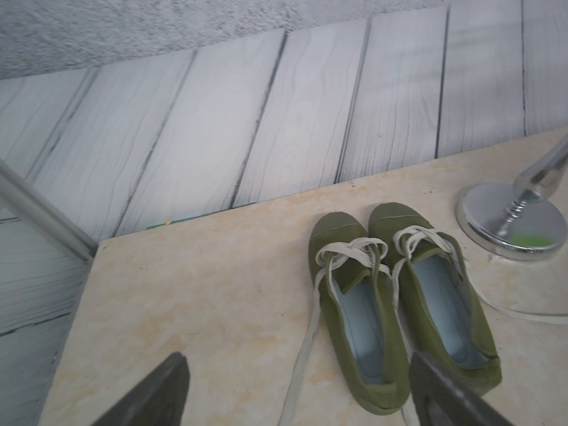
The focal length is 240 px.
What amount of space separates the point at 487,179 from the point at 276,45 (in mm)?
483

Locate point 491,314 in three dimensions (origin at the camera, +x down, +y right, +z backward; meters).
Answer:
(0.123, 0.268, -0.294)

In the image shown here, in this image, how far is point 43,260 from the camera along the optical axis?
401 millimetres

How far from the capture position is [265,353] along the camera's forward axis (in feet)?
0.961

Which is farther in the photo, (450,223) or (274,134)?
(274,134)

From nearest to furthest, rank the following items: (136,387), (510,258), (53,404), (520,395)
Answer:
1. (136,387)
2. (520,395)
3. (53,404)
4. (510,258)

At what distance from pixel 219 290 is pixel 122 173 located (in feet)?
0.973

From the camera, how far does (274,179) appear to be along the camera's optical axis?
18.59 inches

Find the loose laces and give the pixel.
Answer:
(349, 247)

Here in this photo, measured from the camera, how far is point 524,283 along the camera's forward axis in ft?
1.031

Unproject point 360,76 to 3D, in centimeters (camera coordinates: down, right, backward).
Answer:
(-26.6, 16.2, -50.5)

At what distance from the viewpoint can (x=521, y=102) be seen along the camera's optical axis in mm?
497

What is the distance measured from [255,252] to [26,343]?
0.343 meters

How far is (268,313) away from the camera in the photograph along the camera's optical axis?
0.325 m

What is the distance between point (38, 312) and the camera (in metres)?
0.370

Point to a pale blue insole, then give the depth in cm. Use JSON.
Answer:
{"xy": [361, 324], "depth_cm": 27.2}

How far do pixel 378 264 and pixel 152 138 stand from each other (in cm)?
45.9

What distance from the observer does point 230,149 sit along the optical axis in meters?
0.477

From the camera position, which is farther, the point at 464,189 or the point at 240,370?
the point at 464,189
